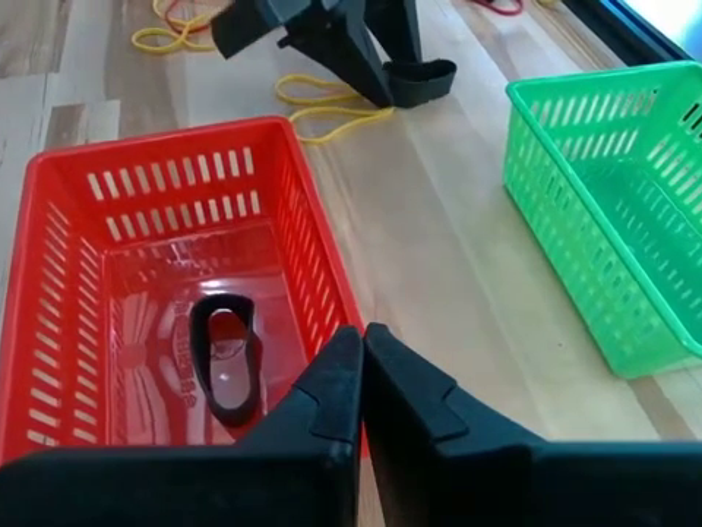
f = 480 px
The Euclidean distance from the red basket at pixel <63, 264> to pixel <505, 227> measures 0.215 meters.
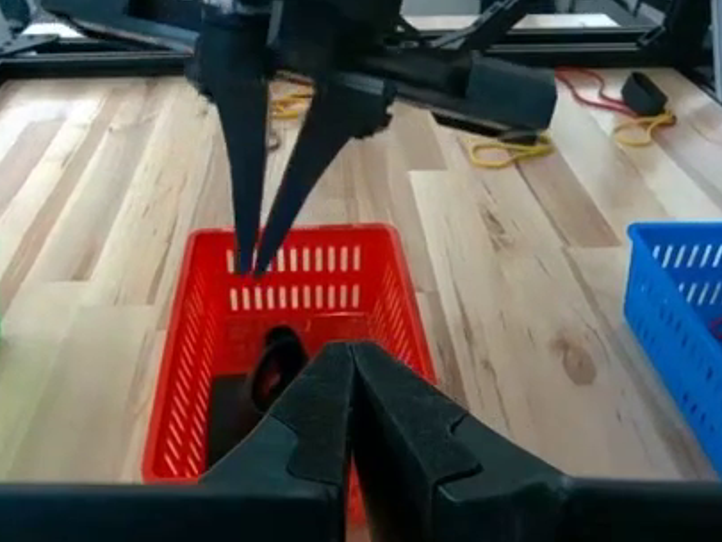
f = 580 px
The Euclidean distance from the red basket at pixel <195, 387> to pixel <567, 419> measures 0.183 meters.
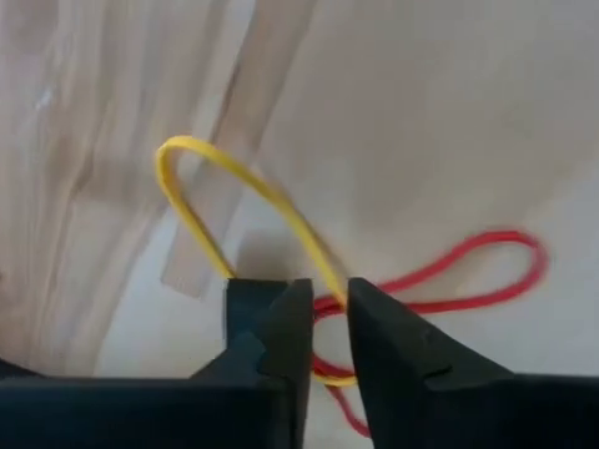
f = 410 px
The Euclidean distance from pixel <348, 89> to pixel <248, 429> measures 0.086 meters.
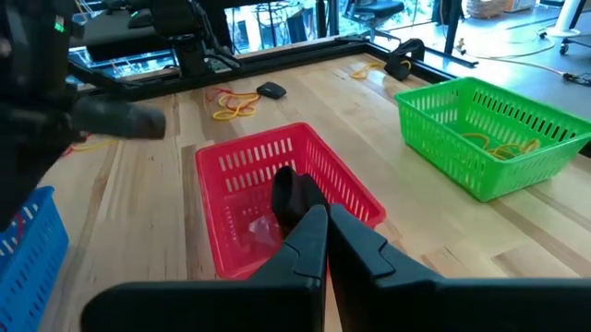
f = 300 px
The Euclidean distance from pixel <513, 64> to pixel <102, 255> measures 3.441 meters.
